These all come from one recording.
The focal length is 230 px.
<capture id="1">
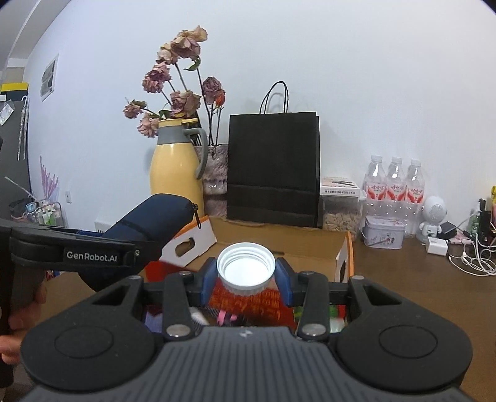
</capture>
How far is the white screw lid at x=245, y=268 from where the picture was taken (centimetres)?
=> 14.0 cm.
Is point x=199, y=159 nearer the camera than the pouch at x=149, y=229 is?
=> Nope.
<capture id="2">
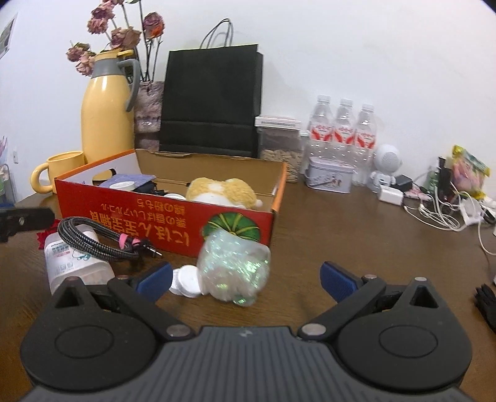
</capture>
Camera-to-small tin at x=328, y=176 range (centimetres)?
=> 50.3 cm.
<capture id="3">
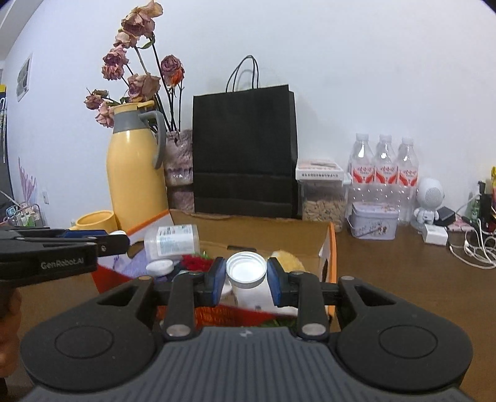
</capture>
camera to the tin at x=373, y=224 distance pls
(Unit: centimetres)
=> 44.4 cm.
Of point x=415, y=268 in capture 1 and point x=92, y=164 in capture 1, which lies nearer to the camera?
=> Point x=415, y=268 in capture 1.
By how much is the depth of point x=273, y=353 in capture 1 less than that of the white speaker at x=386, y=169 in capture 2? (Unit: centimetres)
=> 48.8 cm.
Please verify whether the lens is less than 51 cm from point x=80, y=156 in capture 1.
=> Nope.
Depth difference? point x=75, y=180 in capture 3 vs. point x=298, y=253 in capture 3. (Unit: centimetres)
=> 53.4 cm.
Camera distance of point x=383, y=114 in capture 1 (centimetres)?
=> 54.3 cm.
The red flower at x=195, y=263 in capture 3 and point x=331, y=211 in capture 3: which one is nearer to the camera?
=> The red flower at x=195, y=263 in capture 3.
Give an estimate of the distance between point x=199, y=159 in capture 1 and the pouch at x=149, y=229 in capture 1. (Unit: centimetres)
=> 42.3 cm.
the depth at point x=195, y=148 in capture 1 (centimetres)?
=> 58.4 cm.
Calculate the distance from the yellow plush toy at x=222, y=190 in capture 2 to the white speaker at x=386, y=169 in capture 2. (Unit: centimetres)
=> 47.2 cm.
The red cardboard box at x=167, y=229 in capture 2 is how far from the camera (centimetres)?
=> 24.0 cm.
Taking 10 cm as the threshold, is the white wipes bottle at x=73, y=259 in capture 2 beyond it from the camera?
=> Yep.
